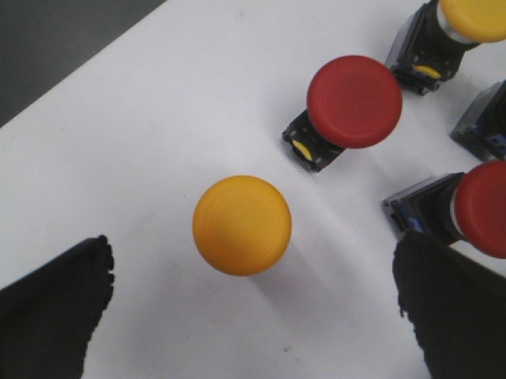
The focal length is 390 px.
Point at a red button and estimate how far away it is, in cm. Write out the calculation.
Pixel: (353, 94)
Endpoints: (307, 102), (402, 102)
Size in the image = 402 - 307 = 95 px
Real size ~ 3.8 cm
Depth = focal length * real size / size in the image = 390 * 3.8 / 95 = 15.6 cm
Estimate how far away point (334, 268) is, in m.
0.220
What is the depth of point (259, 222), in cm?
14.6
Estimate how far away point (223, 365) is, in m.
0.211
